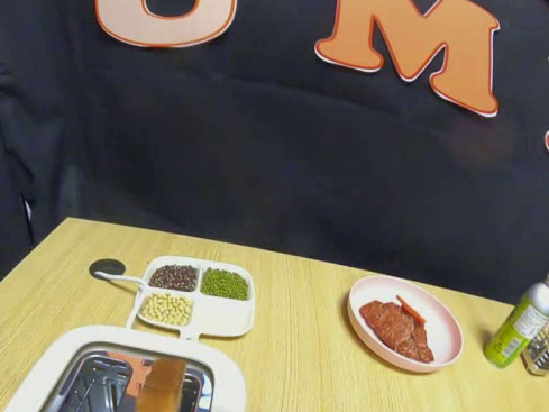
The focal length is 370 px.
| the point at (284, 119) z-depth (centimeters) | 67.1 |
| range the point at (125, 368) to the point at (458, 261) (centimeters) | 74.4 |
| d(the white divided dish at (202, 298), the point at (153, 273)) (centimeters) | 9.1 |
